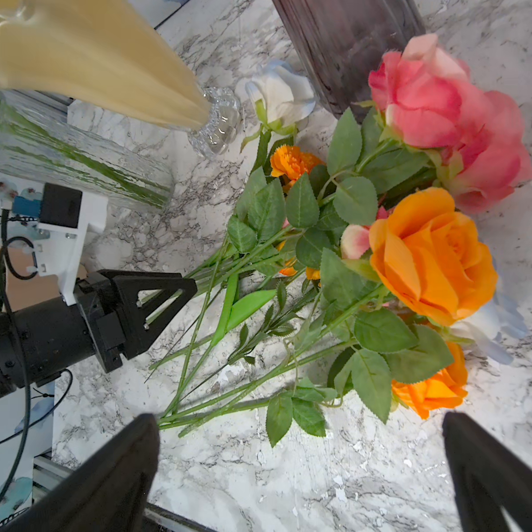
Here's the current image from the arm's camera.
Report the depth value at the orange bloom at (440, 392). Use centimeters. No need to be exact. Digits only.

21

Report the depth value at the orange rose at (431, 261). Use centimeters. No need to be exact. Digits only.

16

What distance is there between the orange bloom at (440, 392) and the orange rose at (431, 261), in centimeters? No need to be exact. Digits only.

10

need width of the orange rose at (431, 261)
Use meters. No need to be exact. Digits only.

0.06

